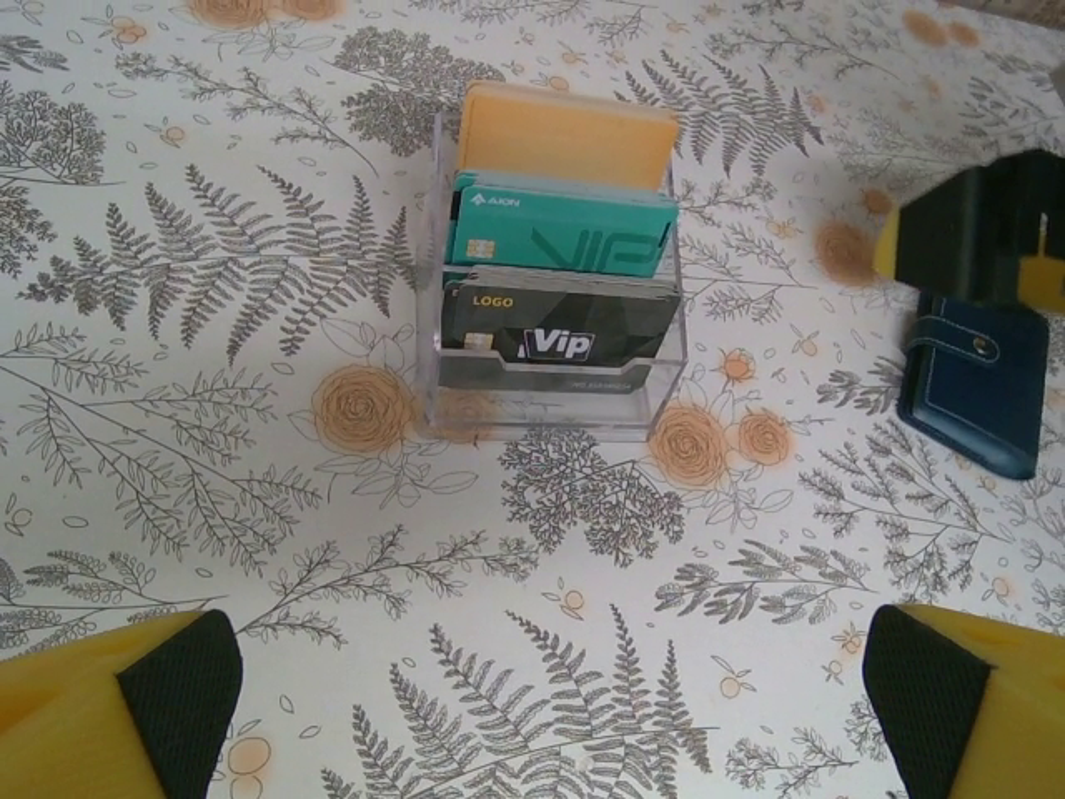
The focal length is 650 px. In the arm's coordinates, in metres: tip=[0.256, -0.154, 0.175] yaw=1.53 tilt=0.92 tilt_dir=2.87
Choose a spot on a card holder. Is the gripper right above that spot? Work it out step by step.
Card holder: at (972, 387)
Going straight down, the gripper lands at: (424, 677)
Gap right in the picture ≈ 0.276 m
Gap up in the picture ≈ 0.138 m
Picture right, in the arm's axes = (cos(yaw), sin(yaw)) = (cos(1.53), sin(1.53)) = (0.041, 0.999)
Picture up, in the arm's axes = (-sin(yaw), cos(yaw)) = (-0.999, 0.041)
Move = gap right × picture right + gap up × picture up = 0.276 × (0.041, 0.999) + 0.138 × (-0.999, 0.041) = (-0.127, 0.281) m
New position = tip + move = (0.256, -0.154) + (-0.127, 0.281) = (0.129, 0.127) m
Distance to move = √((-0.127)² + 0.281²) = 0.308 m
Lined up (within 0.02 m)? 0.308 ≥ 0.02, so no
